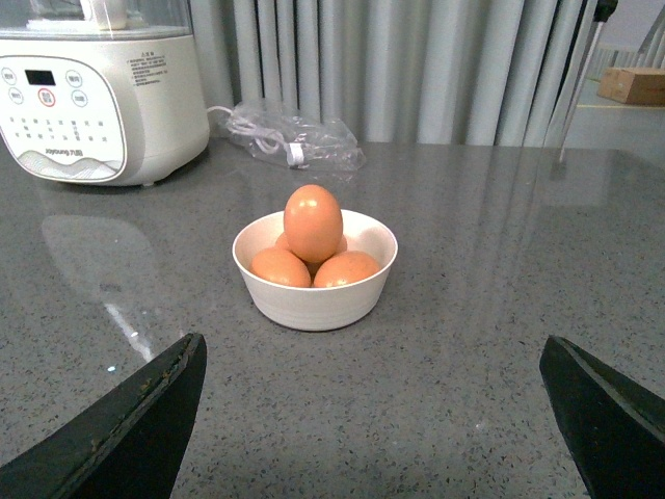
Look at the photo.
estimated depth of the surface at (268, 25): 0.62 metres
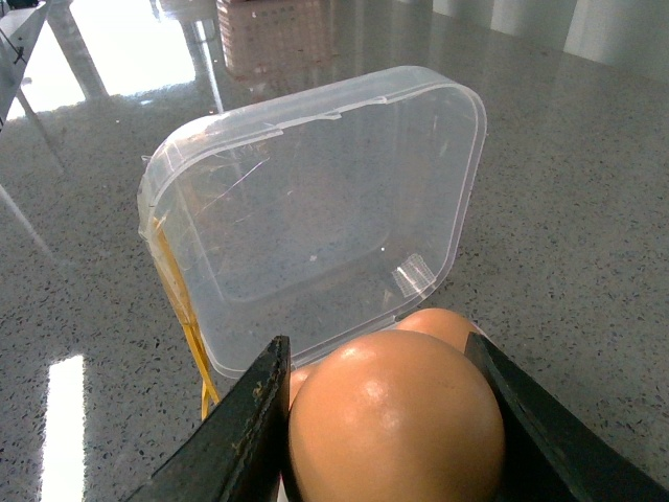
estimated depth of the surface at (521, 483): 0.07 metres
